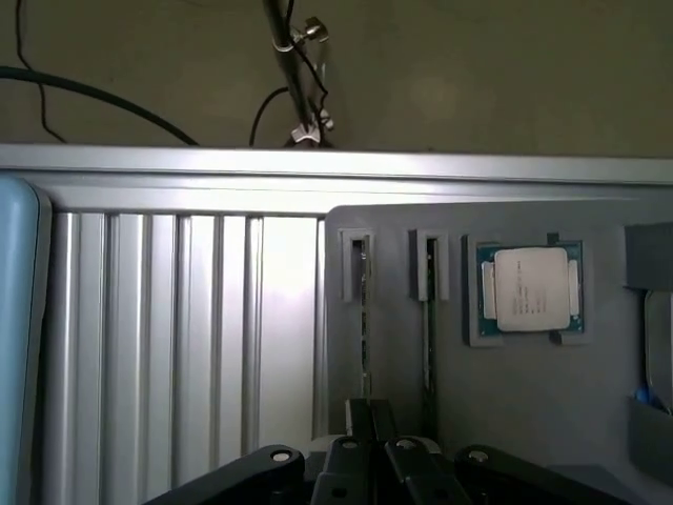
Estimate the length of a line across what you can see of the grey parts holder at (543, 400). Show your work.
Actual span: about 17.1 cm
Edges: (327, 350), (640, 350)
Span in pixels = 640 - 327 = 313 px
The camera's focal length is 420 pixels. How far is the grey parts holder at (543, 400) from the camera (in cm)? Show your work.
Distance = focal length * actual span / span in pixels = 420 * 17.1 / 313 = 22.9 cm
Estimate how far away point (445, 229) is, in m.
0.222
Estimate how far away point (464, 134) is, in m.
1.090
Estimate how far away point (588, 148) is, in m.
1.091
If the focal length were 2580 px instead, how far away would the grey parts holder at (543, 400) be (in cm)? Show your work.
Distance = focal length * actual span / span in pixels = 2580 * 17.1 / 313 = 141.0 cm
